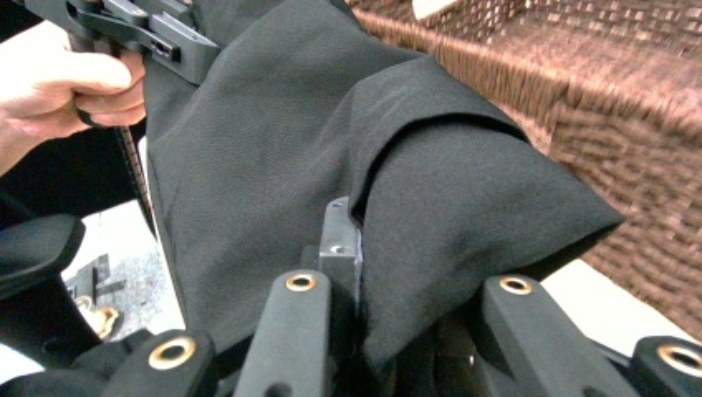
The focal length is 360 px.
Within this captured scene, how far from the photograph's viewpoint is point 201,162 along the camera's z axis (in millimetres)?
154

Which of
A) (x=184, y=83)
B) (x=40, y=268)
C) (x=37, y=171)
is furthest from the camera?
(x=37, y=171)

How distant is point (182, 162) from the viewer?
160mm

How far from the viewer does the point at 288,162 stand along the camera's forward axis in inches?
5.43

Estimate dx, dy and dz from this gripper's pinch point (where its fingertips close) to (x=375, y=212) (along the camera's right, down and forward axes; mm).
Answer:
(-3, -3, -27)

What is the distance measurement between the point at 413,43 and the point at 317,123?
0.134 meters

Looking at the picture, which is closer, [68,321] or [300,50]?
[300,50]

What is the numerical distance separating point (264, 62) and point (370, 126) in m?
0.082

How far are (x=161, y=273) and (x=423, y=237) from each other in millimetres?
1412

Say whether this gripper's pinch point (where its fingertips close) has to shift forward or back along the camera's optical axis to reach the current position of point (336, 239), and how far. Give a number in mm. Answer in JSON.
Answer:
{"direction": "back", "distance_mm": 31}

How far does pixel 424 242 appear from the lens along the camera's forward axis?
7.3cm

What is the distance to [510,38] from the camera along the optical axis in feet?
1.393

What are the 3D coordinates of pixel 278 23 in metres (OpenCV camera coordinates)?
(-0.033, -0.080, 0.164)

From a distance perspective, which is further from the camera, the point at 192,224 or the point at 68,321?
the point at 68,321

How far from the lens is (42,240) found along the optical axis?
1.284ft

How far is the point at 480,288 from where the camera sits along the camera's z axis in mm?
70

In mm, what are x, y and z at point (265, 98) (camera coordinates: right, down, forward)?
(-38, -44, 160)

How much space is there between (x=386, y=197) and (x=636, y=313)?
19.9 centimetres

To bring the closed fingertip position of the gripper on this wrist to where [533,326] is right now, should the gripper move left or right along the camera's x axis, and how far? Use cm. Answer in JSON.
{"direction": "right", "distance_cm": 2.1}

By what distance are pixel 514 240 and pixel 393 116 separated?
1.71 inches

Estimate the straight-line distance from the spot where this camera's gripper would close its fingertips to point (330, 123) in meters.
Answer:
0.047

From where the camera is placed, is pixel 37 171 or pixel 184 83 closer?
pixel 184 83

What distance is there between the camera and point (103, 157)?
3.948ft

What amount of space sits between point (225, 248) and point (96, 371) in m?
0.338

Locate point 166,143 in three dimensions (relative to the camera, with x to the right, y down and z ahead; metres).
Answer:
(-0.088, -0.026, 0.172)

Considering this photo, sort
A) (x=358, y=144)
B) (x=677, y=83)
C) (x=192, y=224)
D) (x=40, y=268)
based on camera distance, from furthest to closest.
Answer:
1. (x=40, y=268)
2. (x=677, y=83)
3. (x=192, y=224)
4. (x=358, y=144)

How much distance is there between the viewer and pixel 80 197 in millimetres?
1238
